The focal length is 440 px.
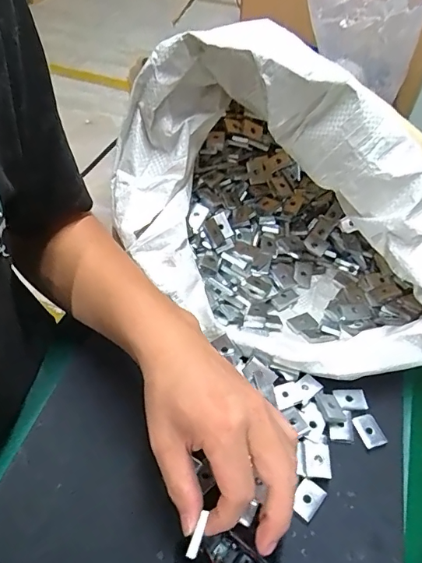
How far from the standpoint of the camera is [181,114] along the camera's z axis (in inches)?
16.88

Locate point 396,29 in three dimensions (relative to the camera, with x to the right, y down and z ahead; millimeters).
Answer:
(236, -319, 586)

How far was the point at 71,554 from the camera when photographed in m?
0.29

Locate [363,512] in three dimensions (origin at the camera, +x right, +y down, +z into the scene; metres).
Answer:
(0.118, 0.179, 0.325)

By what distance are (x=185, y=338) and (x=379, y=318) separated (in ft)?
0.79

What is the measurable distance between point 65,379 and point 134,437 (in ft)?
0.29

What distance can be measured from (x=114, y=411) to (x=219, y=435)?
0.15m

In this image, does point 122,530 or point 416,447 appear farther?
point 416,447

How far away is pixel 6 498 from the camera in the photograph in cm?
31.3

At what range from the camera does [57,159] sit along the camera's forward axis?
1.076ft

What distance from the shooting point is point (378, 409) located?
38.5 cm

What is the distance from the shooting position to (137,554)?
11.58 inches

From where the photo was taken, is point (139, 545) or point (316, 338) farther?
point (316, 338)

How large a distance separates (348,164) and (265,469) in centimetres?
26.1

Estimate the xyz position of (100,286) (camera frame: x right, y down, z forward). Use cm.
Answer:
(-8.6, 0.5, 33.9)

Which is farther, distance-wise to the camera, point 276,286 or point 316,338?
point 276,286

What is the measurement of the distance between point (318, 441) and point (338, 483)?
35 mm

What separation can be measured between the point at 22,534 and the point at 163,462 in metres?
0.13

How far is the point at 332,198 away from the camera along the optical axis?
1.759 ft

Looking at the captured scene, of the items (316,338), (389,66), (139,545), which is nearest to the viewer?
(139,545)

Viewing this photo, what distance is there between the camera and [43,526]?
0.30 m

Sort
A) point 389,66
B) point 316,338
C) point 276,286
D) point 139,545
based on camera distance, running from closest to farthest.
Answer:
point 139,545, point 316,338, point 276,286, point 389,66

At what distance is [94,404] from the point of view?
372 mm
